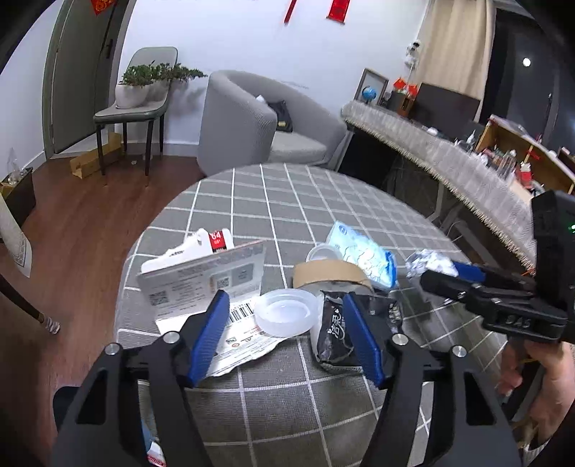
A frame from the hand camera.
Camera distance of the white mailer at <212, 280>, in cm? 11.6 centimetres or so.
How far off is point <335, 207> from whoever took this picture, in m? I'd estimate 0.290 metres.
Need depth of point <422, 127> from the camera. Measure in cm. 95.6 centimetres.
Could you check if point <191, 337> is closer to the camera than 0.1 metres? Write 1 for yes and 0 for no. 1
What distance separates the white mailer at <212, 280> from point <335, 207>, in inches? Close to 8.4 inches.
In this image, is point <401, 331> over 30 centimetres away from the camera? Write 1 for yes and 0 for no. 0
